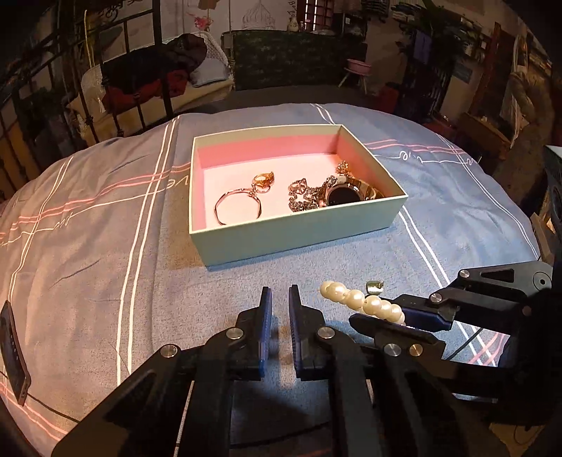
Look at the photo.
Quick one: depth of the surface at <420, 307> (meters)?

The z-distance from the camera to the surface at <420, 307> is 0.097 meters.

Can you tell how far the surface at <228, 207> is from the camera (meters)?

The depth of the surface at <228, 207> is 0.230 meters.

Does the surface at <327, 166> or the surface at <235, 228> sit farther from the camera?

Measured from the camera, the farther of the surface at <327, 166> and the surface at <235, 228> is the surface at <327, 166>.

